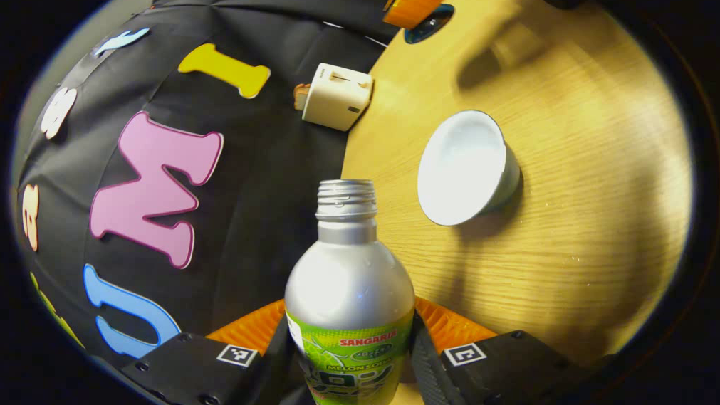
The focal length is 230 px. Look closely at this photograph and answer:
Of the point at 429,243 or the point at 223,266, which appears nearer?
the point at 429,243

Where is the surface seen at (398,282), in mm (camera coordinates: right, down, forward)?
(17, 39, 92)

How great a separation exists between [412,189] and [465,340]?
23.2cm

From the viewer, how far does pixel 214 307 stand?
383 mm

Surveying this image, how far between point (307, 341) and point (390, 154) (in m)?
0.347

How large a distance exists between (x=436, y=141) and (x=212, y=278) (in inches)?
20.25

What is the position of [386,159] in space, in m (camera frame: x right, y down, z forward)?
(0.047, -0.085, 0.390)

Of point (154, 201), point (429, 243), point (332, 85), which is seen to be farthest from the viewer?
point (332, 85)

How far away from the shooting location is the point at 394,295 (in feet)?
0.285

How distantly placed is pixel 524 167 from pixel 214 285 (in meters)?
0.567

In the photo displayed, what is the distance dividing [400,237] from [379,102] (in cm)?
36.1

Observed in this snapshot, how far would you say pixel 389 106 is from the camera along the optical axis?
0.417 metres

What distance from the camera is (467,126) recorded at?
0.418 feet

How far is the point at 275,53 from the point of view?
0.584 m

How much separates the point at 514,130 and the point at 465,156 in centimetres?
5.9

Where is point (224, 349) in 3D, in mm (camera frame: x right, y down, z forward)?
(-53, 69, 61)

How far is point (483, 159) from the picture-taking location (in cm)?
12.4

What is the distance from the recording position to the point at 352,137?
2.044 ft

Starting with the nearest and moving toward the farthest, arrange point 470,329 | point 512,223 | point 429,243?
point 470,329 → point 512,223 → point 429,243

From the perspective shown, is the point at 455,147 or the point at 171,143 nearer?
the point at 455,147

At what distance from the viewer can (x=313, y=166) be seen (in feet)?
1.975

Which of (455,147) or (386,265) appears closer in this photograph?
(386,265)

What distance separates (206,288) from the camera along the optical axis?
0.386 meters
